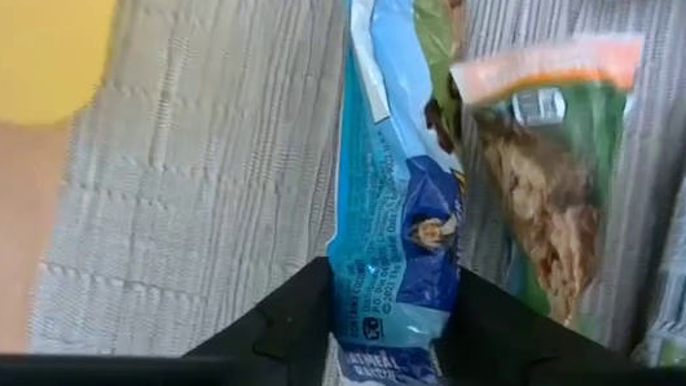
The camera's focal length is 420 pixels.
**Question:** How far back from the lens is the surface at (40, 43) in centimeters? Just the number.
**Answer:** 12.1

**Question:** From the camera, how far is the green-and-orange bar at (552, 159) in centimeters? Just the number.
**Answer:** 10.2

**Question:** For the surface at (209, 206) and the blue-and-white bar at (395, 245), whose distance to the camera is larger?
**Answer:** surface at (209, 206)

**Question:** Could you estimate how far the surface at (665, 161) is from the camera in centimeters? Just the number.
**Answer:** 13.4

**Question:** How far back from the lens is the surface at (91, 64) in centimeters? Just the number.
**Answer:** 12.0

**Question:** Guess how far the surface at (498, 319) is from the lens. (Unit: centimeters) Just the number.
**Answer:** 7.1

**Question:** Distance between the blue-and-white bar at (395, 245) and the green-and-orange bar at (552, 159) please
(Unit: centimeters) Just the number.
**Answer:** 4.7

